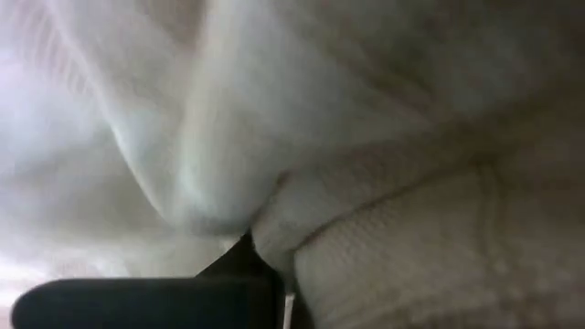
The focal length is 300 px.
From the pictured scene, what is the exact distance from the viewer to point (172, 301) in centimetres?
3.6

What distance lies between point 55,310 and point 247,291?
0.076 feet

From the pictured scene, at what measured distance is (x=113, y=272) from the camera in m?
0.191

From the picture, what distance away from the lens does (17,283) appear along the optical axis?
0.720 feet

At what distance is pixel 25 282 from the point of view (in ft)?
0.719

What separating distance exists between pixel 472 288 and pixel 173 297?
0.123 ft

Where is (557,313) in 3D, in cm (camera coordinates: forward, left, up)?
(3.8, -3.5, -1.9)

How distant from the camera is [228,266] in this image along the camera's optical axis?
6.1 centimetres

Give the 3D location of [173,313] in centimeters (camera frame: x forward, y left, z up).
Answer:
(3.6, 1.5, -1.8)

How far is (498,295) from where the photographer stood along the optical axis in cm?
3.6

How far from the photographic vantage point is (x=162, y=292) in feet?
0.115

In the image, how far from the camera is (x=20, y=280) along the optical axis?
0.716 ft

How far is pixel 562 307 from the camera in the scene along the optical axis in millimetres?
38

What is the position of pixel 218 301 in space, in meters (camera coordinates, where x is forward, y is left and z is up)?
(0.036, 0.009, -0.016)
